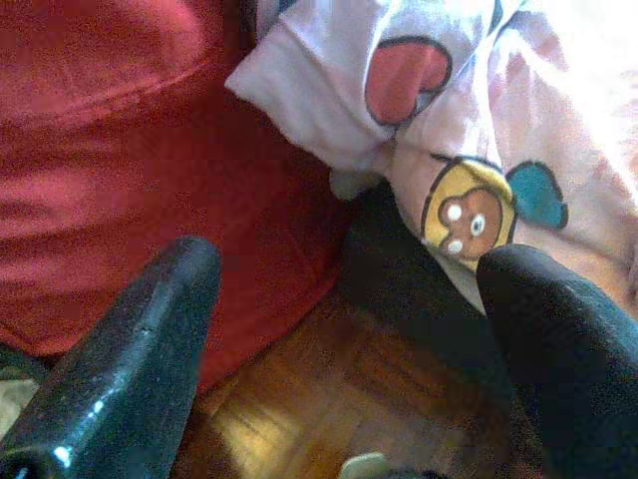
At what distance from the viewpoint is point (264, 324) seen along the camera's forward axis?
0.531 m

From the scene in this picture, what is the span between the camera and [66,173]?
22.2 cm

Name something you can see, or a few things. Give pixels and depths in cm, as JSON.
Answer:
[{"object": "wooden floor", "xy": [330, 399], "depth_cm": 56.8}]

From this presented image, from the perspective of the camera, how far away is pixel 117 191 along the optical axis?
0.254 metres

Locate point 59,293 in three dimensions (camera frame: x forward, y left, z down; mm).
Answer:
(278, 183, 38)

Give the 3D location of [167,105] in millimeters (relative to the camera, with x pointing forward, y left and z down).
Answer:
(238, 91, -80)

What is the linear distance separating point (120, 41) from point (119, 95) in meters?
0.030

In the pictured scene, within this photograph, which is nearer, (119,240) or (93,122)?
(93,122)

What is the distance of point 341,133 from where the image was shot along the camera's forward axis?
278 mm

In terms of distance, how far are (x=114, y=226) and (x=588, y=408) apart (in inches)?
11.03

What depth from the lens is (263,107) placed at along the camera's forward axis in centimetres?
25.4

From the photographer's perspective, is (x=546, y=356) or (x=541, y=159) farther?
(x=541, y=159)

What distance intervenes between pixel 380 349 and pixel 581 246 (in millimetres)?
390

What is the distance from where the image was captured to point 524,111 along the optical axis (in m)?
0.246

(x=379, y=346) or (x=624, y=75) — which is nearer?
(x=624, y=75)

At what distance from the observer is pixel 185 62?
0.226 m

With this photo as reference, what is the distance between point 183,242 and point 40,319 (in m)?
0.266

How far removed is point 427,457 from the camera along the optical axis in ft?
1.752
